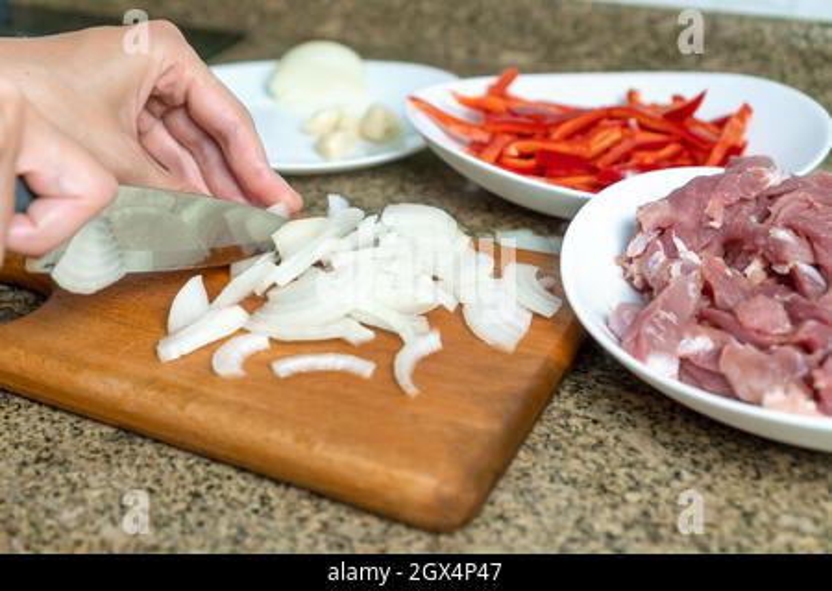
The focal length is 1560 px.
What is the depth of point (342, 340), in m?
0.917
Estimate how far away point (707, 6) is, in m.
1.344
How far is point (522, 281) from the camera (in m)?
0.970
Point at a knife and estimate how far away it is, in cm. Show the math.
Position in the image: (172, 229)
Edges: (15, 209), (272, 233)
Apparent span = √((272 − 15)² + (233 − 209)²) = 258 px
True span ≈ 15.8 cm
Depth = focal length × true span ÷ apparent span = 1560 × 15.8 ÷ 258 = 95.5 cm
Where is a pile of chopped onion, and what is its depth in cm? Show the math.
Position in the image: (361, 292)
Edges: (169, 318), (550, 277)
Apparent span = √((550 − 169)² + (318 − 277)²) = 383 px
True span ≈ 23.3 cm
Depth = focal length × true span ÷ apparent span = 1560 × 23.3 ÷ 383 = 94.9 cm
